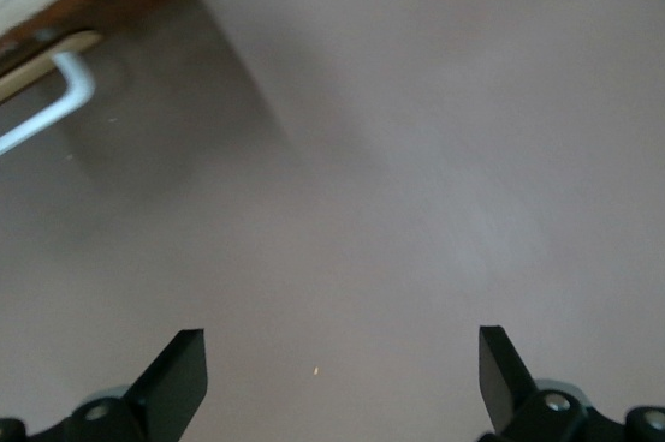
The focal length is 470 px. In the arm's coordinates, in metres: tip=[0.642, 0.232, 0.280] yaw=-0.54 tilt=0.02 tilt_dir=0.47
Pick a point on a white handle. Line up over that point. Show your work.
White handle: at (79, 83)
Going straight down, the gripper lands at: (356, 200)
Error right in the image ≈ -0.199 m
Error up in the image ≈ 0.107 m
Image right, in the arm's axes = (cos(yaw), sin(yaw)) = (cos(-0.54), sin(-0.54)) = (0.858, -0.514)
Image up, in the arm's axes = (-sin(yaw), cos(yaw)) = (0.514, 0.858)
Move = error right · image right + error up · image up = -0.199 · (0.858, -0.514) + 0.107 · (0.514, 0.858) = (-0.116, 0.194) m
Goal = tip + move = (0.642, 0.232) + (-0.116, 0.194) = (0.526, 0.426) m
Distance to move = √((-0.116)² + 0.194²) = 0.226 m
Lined up already (within 0.02 m)? 0.226 ≥ 0.02, so no
